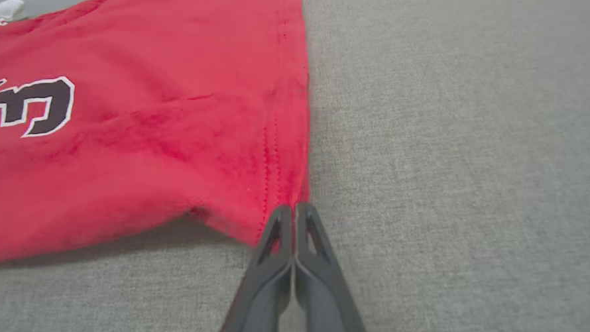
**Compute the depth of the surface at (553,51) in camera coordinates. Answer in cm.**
about 16.7 cm

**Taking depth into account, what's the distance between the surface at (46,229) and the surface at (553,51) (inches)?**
about 9.6 in

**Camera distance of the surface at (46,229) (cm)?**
about 11.9 cm

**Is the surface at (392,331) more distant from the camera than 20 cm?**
nope

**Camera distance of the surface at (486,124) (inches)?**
about 5.6 in

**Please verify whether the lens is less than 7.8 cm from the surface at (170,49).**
nope

